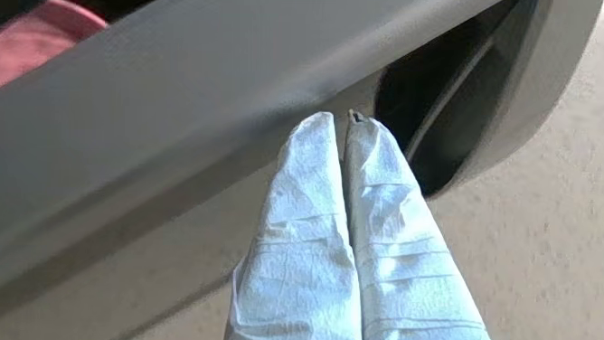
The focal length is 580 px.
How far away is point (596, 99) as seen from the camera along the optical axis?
0.414 metres

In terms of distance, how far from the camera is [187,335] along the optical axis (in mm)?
372

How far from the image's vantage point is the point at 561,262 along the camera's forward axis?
392 millimetres

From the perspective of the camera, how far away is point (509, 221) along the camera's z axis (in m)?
0.396
